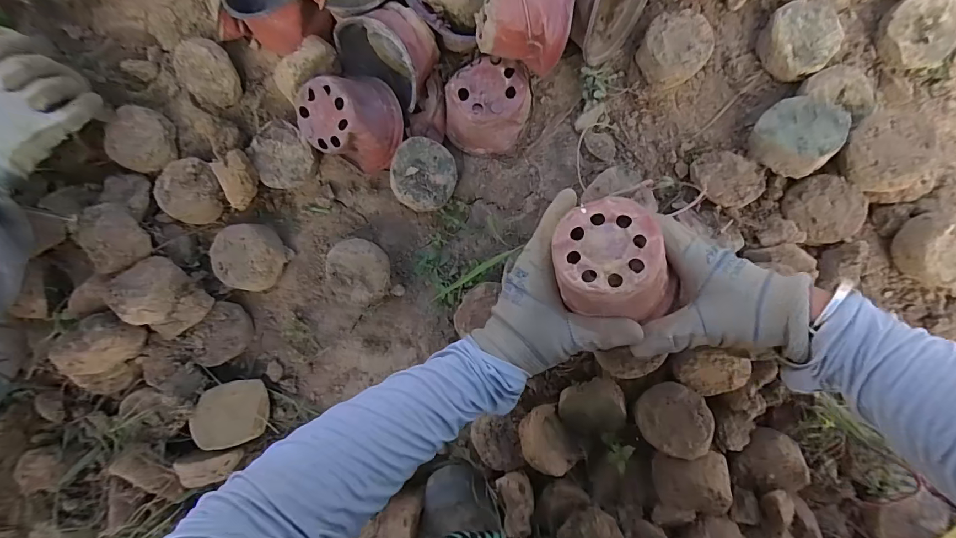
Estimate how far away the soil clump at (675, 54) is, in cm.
42.6
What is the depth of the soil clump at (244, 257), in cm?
47.0
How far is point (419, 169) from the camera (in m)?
0.43
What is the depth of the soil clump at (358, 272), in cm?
46.4
